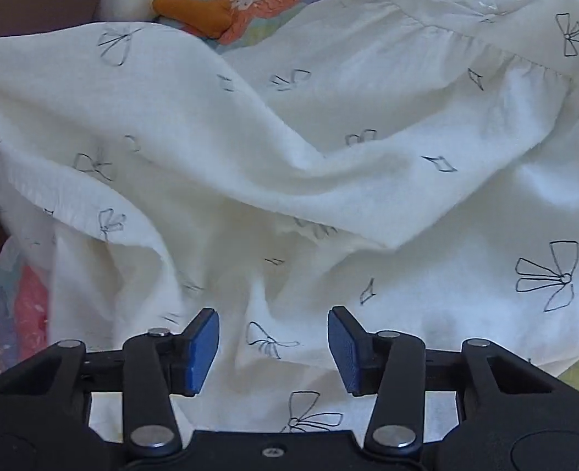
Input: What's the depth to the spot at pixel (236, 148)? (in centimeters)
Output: 16.9
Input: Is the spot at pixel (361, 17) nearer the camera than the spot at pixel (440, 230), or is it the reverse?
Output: spot at pixel (440, 230)
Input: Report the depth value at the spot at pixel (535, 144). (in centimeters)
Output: 18.2
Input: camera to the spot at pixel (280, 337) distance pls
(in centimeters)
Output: 19.2
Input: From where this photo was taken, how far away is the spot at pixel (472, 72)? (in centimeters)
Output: 21.7
